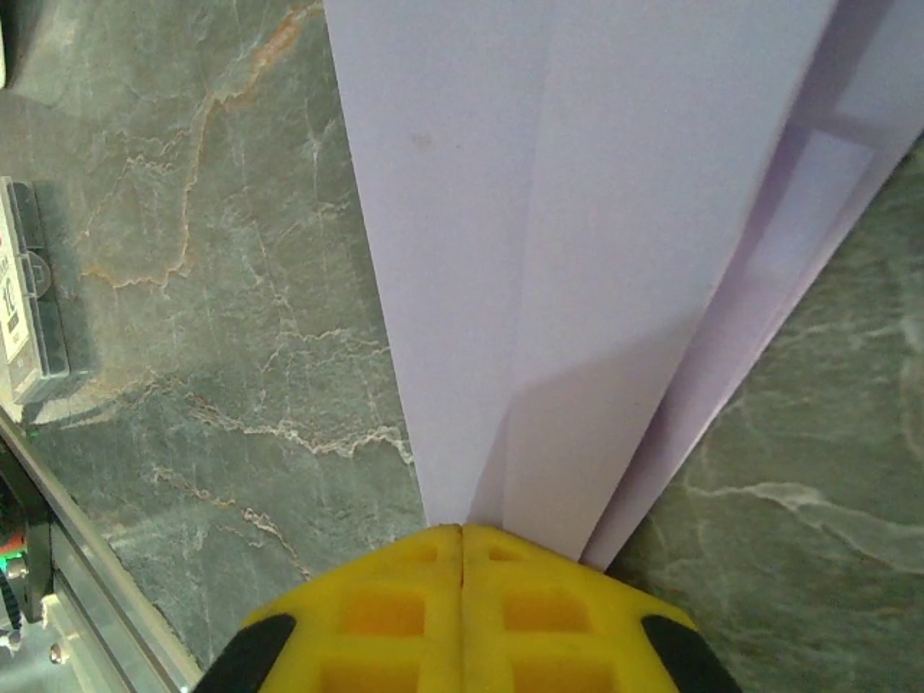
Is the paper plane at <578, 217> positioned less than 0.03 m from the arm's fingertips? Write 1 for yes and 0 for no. 0
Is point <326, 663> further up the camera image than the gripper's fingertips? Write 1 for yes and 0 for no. 0.
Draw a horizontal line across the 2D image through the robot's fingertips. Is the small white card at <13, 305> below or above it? Above.
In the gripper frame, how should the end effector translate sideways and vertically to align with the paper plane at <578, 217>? 0.015 m to the right / 0.054 m up.
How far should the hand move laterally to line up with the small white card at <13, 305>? 0.198 m to the left.
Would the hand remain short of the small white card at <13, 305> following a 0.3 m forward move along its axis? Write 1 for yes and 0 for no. 0
